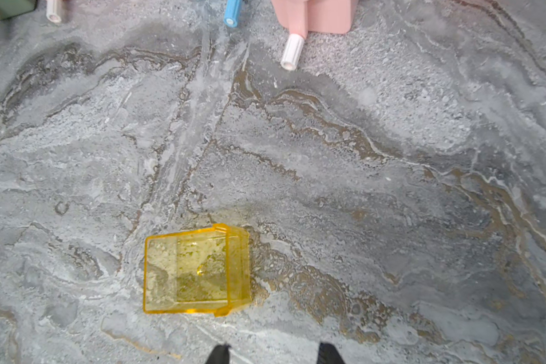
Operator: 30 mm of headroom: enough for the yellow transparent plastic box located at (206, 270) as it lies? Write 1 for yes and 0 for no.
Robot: 1
